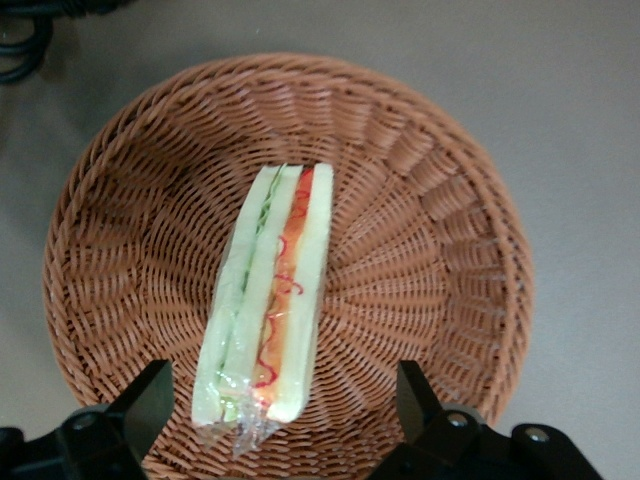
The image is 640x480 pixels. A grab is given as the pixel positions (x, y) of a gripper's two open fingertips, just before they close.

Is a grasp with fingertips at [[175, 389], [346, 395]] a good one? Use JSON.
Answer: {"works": true}

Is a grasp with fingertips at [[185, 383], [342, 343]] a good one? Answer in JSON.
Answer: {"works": true}

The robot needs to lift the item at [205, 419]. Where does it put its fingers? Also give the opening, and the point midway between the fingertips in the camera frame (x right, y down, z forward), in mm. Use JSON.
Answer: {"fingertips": [[180, 336], [343, 337]], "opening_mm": 83, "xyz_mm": [-31, 46, 196]}

